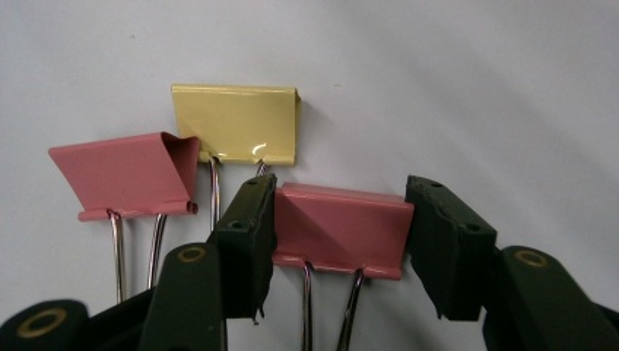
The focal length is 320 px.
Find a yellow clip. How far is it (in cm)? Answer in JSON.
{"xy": [235, 123], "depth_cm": 10.7}
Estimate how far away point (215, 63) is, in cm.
12.8
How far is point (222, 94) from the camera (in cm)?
10.3
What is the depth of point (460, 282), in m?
0.067
